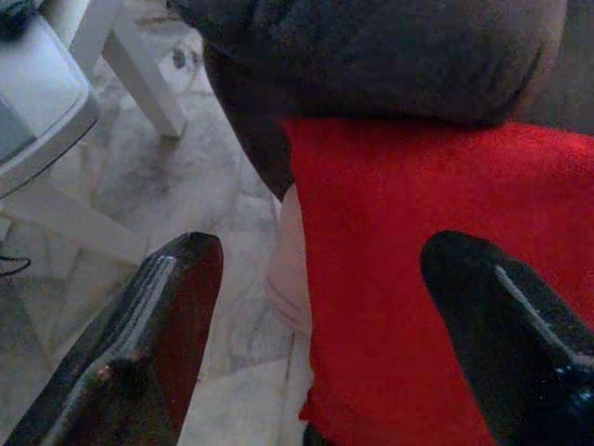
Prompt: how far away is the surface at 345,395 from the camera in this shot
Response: 376 millimetres.

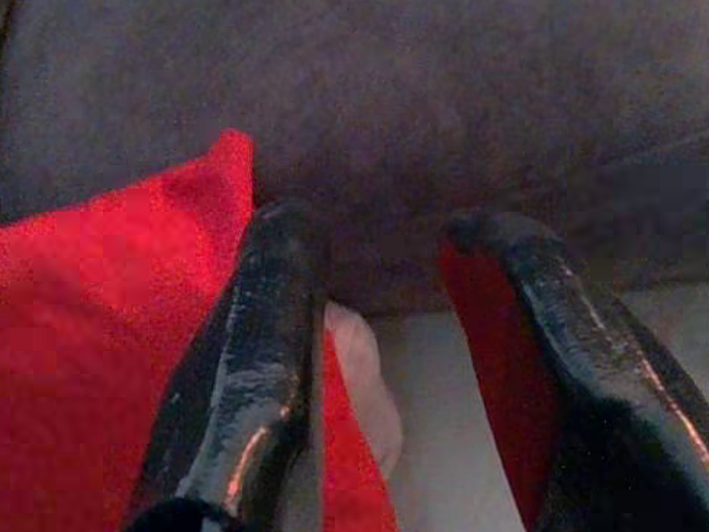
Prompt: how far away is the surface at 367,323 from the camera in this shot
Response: 451 millimetres.

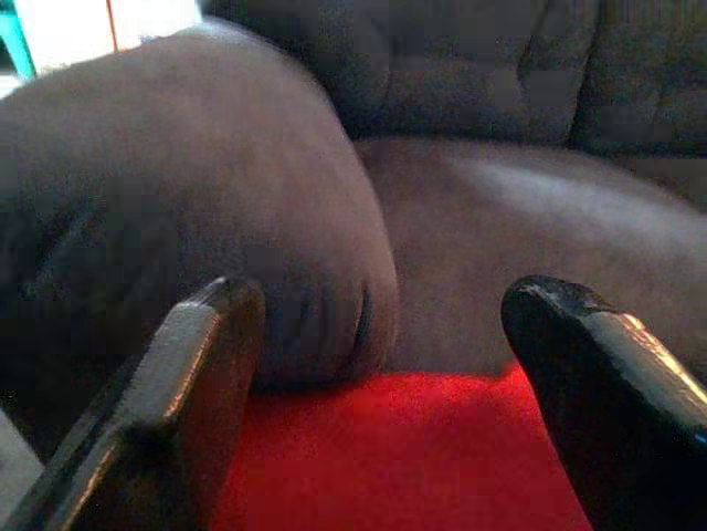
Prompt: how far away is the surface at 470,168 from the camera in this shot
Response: 562 millimetres.

